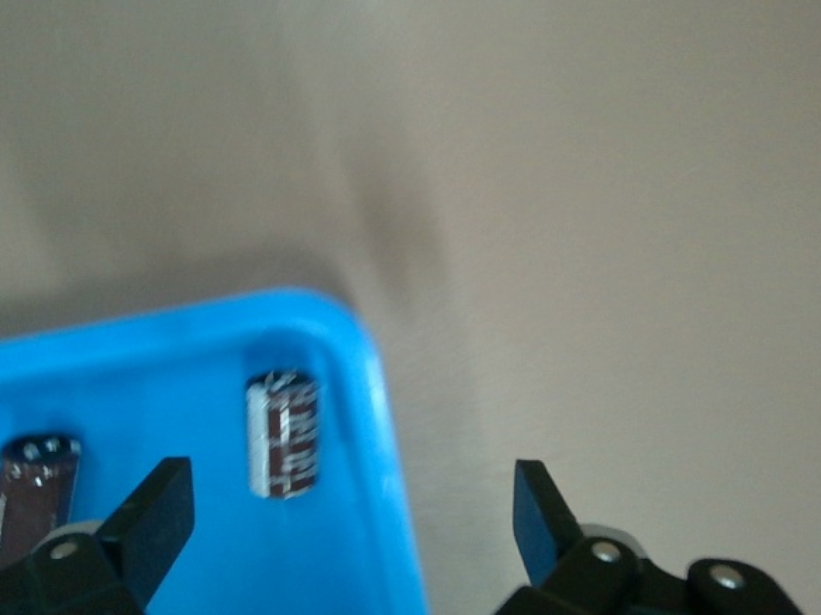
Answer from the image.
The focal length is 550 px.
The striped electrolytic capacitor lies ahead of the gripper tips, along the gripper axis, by 4.4 cm.
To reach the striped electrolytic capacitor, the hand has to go left.
